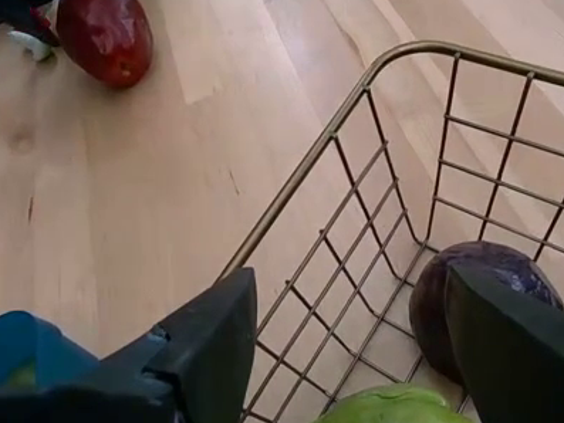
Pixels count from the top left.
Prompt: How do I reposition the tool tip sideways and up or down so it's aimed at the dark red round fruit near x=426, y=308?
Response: Right: 48 mm, down: 62 mm.

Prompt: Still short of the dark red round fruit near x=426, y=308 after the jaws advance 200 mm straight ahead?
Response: No.

